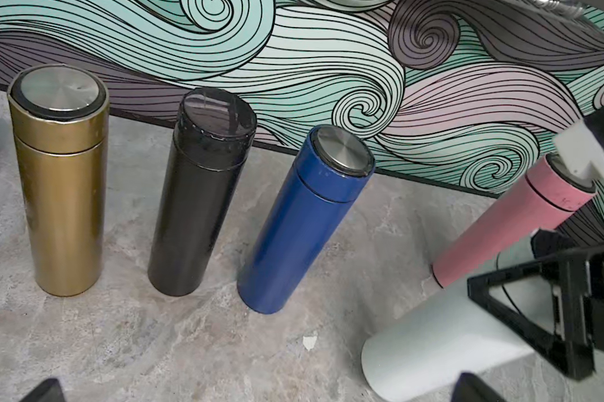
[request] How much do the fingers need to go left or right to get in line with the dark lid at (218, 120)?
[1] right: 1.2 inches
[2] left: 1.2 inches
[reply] 2
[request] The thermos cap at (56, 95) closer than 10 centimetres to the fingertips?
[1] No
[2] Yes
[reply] 1
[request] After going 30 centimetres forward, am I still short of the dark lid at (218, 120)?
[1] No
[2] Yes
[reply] 1
